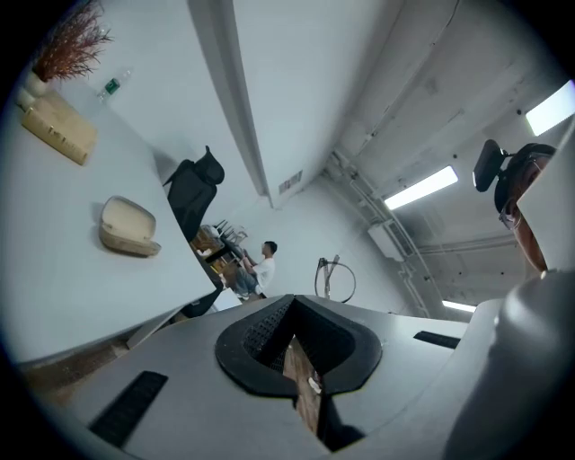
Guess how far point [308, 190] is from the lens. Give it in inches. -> 124.4 in
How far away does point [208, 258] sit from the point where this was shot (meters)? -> 1.037 m
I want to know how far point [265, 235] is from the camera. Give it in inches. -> 116.0 in
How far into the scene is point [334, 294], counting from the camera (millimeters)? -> 2855 mm
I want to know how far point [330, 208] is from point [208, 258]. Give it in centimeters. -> 272.6 cm
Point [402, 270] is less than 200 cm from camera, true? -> no
